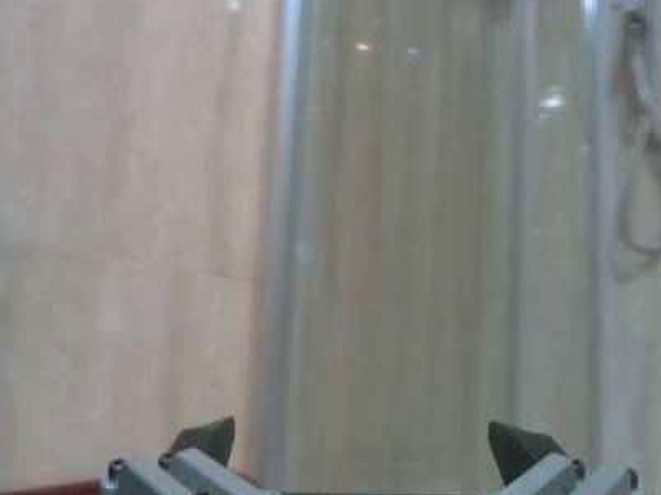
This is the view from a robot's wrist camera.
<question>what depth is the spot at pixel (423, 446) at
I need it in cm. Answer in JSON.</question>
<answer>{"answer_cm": 112.2}</answer>
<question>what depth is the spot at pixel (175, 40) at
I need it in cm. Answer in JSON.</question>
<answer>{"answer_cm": 75.0}</answer>
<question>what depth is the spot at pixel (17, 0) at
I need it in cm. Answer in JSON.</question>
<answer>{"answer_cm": 60.3}</answer>
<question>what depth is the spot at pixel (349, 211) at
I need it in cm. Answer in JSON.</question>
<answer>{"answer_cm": 98.9}</answer>
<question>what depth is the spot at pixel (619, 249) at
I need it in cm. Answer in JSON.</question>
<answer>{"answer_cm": 129.9}</answer>
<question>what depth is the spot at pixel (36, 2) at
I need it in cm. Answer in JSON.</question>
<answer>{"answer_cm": 61.8}</answer>
